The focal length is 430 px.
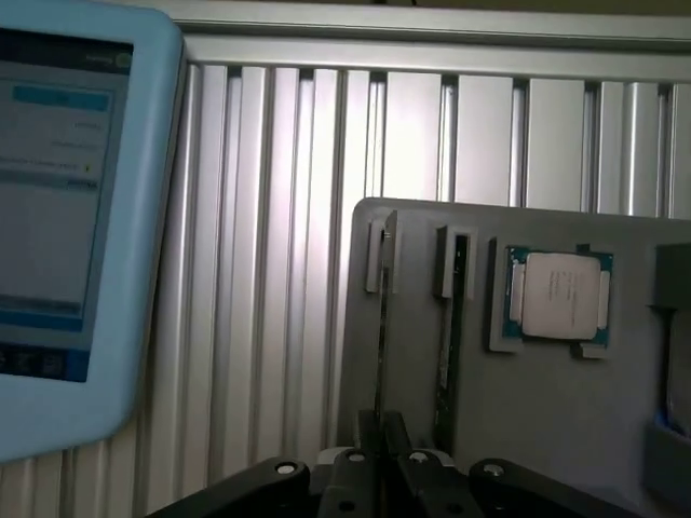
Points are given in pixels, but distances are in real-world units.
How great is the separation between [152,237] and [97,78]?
8.3cm

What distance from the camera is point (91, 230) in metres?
0.202

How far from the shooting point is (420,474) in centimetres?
10.0

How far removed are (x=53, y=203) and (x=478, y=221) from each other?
21.4 cm

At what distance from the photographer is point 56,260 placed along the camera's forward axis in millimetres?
202

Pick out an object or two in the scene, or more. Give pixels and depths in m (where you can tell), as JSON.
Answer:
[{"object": "light-blue tablet", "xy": [65, 216], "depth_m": 0.203}, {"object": "ribbed aluminium table", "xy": [270, 216], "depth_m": 0.236}, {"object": "grey holder", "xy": [561, 421], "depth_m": 0.222}, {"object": "ram", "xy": [381, 345]}, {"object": "processor chip", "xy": [559, 294], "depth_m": 0.210}]

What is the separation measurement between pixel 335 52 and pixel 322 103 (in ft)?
0.098

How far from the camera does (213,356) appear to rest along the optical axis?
0.234 m

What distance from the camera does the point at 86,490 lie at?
9.12 inches

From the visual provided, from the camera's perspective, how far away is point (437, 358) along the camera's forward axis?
0.224m

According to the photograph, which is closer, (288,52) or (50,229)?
(50,229)

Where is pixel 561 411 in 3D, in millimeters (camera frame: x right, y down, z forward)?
(115, 78, 222)

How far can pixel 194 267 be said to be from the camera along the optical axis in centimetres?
23.6

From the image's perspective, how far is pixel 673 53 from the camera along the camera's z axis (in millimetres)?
238

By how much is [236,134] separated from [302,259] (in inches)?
3.14

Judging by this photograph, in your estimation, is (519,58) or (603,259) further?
(519,58)

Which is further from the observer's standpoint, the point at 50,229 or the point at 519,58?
the point at 519,58

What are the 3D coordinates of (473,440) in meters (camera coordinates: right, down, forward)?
(0.068, 0.093, 0.223)
